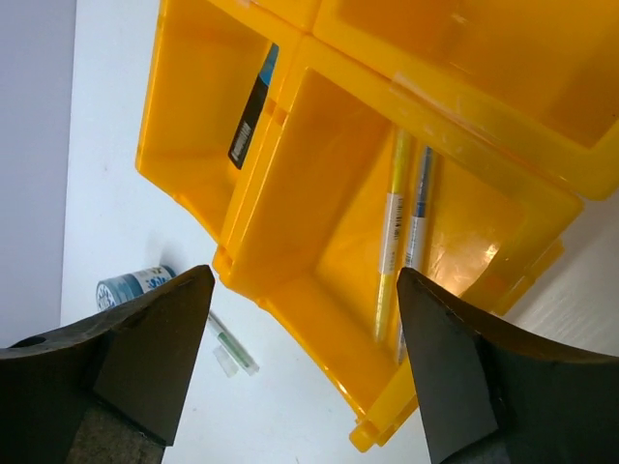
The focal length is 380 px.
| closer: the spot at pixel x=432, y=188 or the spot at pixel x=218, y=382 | the spot at pixel x=432, y=188 |
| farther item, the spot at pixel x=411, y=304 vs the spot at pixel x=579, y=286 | the spot at pixel x=579, y=286 |
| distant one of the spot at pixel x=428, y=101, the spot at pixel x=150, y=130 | the spot at pixel x=150, y=130 |
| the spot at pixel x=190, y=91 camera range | 26 cm |
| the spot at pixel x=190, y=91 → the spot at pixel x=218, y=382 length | 29 cm |
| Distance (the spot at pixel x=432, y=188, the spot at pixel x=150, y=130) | 19 cm |
